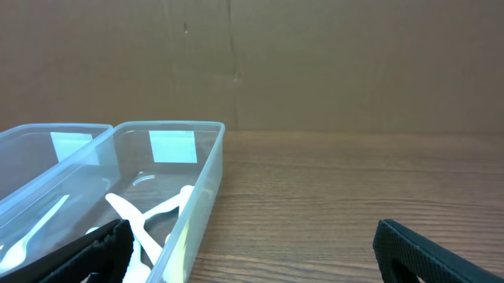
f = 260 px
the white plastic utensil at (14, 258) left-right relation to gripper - Left
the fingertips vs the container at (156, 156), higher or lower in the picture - Lower
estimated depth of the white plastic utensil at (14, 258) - 30 cm
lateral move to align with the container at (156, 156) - Left 17 cm
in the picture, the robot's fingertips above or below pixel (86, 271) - Above
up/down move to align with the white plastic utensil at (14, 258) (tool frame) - Down 18 cm
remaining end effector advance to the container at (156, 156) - 34 cm
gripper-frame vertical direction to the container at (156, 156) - Down
